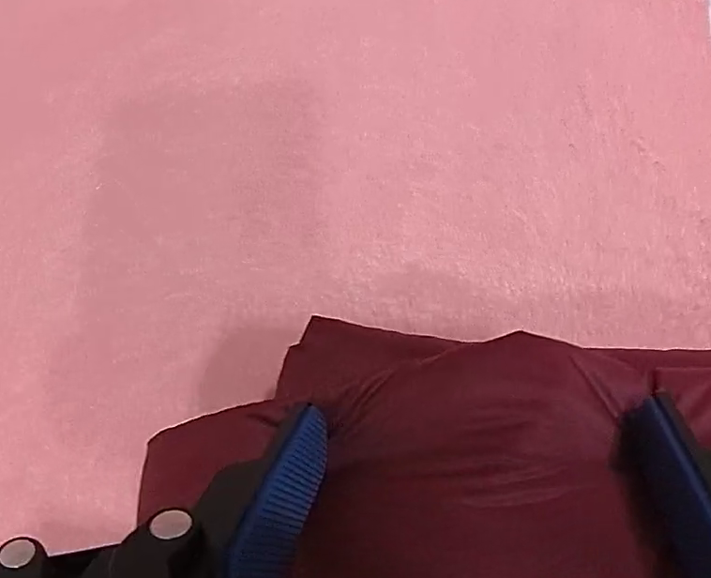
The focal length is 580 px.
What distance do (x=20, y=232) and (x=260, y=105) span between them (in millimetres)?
117

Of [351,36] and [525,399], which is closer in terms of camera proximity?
[525,399]

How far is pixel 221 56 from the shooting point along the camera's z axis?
9.82 inches

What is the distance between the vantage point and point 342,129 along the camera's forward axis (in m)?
0.22

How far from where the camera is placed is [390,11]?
0.823ft

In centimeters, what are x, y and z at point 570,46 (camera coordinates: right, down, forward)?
(9.6, -11.2, 23.6)

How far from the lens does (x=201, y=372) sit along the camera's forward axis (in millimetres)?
181

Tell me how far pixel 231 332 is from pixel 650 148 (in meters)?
0.18

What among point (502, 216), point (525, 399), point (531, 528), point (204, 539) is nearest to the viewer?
point (204, 539)

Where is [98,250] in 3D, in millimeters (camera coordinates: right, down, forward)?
(-99, -13, 206)

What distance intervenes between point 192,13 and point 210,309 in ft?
0.55

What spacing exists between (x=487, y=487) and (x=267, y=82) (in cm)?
19.3

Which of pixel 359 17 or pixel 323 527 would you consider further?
pixel 359 17

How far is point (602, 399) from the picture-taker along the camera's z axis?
0.12 meters

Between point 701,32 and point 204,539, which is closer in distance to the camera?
point 204,539

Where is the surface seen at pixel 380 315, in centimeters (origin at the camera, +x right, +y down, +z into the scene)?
(0.8, 0.9, 18.6)

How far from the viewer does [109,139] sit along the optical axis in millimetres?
233

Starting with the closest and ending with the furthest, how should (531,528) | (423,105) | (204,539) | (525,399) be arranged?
1. (204,539)
2. (531,528)
3. (525,399)
4. (423,105)

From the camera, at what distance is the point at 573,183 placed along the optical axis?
20.5cm

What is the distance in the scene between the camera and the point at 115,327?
0.19 m

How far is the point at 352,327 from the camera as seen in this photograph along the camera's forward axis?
16.4 centimetres

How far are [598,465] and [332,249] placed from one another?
0.389ft
